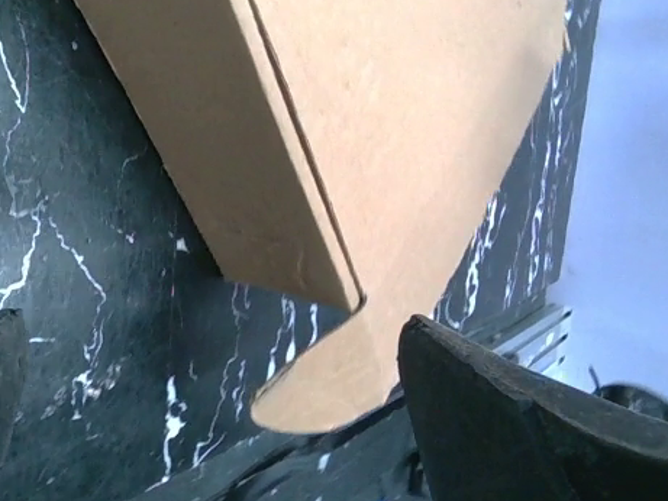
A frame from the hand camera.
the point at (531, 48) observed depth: 34cm
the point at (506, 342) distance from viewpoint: 63cm
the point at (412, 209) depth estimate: 24cm
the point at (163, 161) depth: 21cm
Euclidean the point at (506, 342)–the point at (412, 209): 42cm
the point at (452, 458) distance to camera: 12cm
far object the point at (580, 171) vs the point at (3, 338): the point at (580, 171)
